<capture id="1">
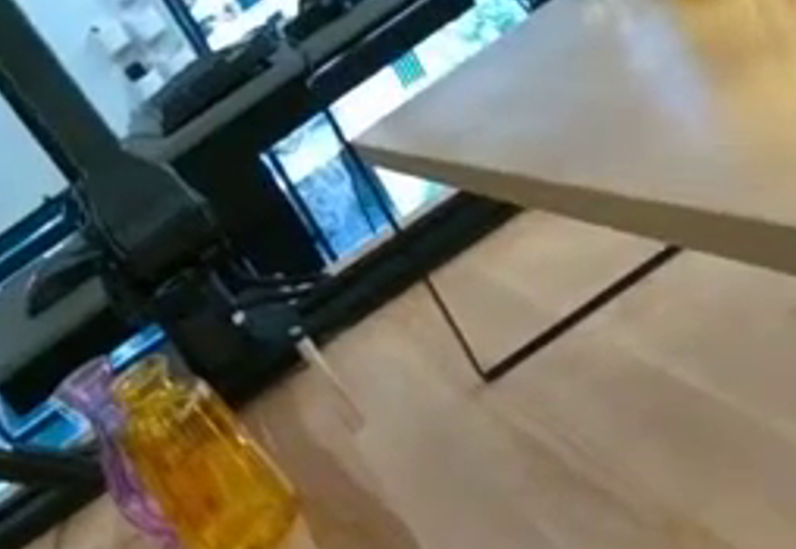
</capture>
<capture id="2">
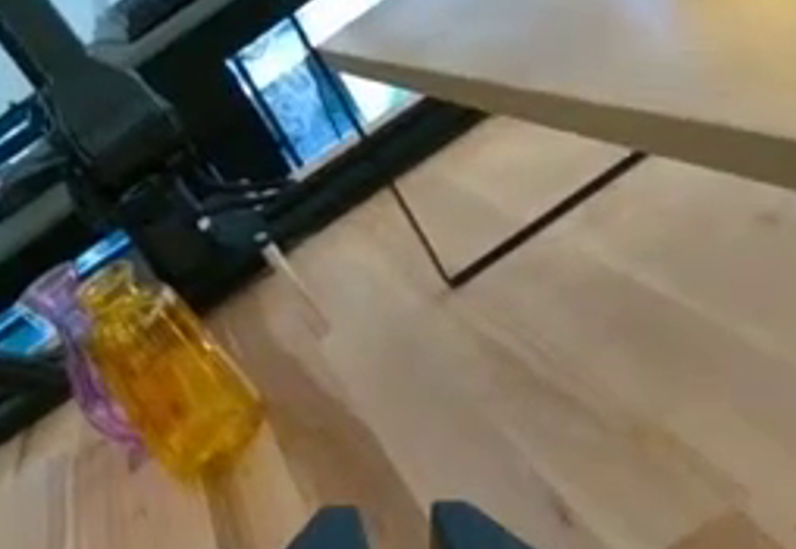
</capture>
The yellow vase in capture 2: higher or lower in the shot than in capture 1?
higher
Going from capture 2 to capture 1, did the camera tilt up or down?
up
